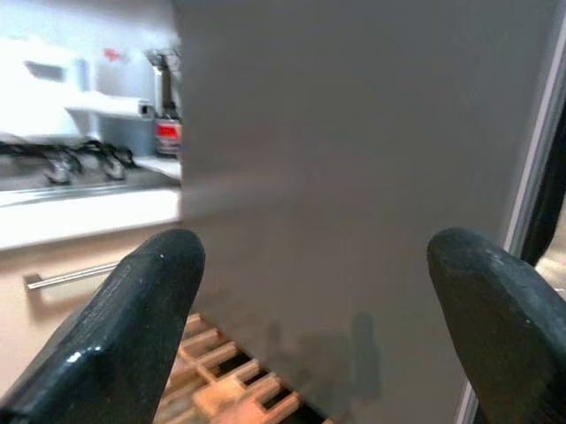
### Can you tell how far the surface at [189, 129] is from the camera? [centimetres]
45 centimetres.

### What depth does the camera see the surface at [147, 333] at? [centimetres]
7 centimetres.

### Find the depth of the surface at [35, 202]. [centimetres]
44 centimetres.

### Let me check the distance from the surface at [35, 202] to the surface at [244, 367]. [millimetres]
327 millimetres.

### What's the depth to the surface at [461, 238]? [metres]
0.09 metres.

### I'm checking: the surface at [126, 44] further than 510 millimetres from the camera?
Yes.

